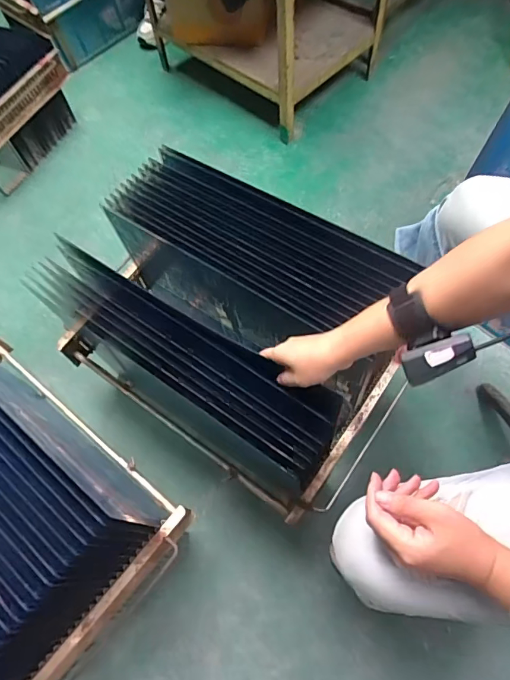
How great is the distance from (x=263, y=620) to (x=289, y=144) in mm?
1209

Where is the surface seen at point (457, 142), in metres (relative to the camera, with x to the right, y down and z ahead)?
(0.595, -0.582, 1.322)

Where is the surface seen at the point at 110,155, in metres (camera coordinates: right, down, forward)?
(-0.446, -0.568, 1.383)

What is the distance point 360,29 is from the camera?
4.358 feet

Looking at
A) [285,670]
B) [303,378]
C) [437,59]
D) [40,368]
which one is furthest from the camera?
[437,59]

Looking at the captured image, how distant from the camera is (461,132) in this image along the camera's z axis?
1.336 meters

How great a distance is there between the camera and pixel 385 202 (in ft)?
4.002

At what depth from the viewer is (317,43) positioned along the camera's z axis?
1.305m

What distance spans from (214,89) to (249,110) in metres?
0.187

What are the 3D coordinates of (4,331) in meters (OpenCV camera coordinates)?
(-0.655, -0.021, 1.177)

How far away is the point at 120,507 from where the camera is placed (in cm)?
76.5

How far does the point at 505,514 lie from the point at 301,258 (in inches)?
15.84

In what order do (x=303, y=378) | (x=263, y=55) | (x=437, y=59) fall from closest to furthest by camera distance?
(x=303, y=378) < (x=263, y=55) < (x=437, y=59)

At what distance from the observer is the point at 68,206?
1.287 meters

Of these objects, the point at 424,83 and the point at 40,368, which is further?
the point at 424,83

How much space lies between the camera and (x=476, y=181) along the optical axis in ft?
2.047

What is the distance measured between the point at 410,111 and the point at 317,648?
1.421 m

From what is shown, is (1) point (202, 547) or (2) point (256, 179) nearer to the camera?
(1) point (202, 547)

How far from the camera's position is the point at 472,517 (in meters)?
0.450

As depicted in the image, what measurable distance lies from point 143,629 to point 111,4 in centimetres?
184.7

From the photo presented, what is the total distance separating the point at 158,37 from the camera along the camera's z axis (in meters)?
1.422

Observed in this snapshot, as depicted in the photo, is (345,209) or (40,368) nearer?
(40,368)

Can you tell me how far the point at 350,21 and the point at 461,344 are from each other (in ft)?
4.355
